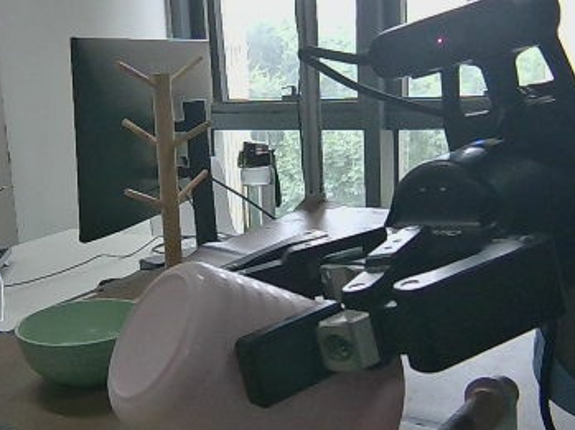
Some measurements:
Measured from the camera, pixel (437, 38) is 33.0 centimeters away.
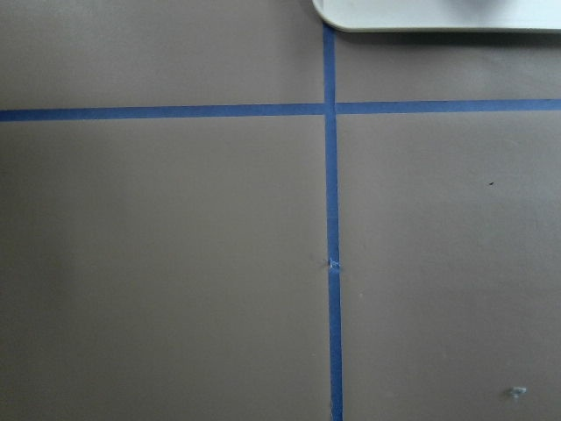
Measured from the camera, pixel (490, 101) is 34.8 centimeters away.
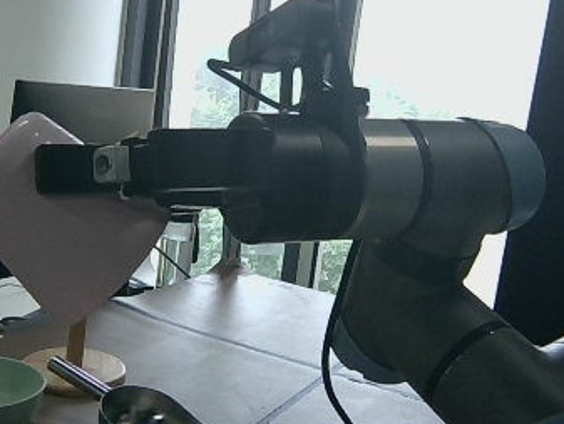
Measured from the camera, pixel (400, 416) is 101.1 centimeters away.
